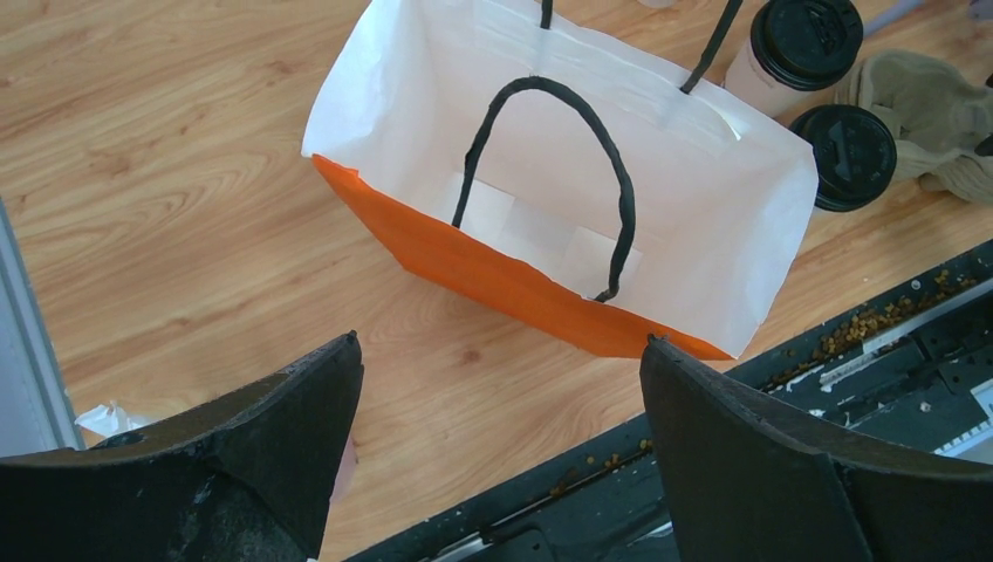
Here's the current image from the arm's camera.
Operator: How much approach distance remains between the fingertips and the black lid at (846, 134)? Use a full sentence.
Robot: In the pointing direction, the distance still to close between the jaws and the black lid at (846, 134) is 26.5 cm.
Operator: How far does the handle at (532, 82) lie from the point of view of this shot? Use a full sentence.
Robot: Measured from the camera, the handle at (532, 82) is 28.5 cm away.
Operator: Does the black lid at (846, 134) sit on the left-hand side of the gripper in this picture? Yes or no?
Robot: no
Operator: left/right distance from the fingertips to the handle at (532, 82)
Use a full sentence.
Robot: Lining my fingers up with the handle at (532, 82) takes a sideways move of 1.6 cm to the right.
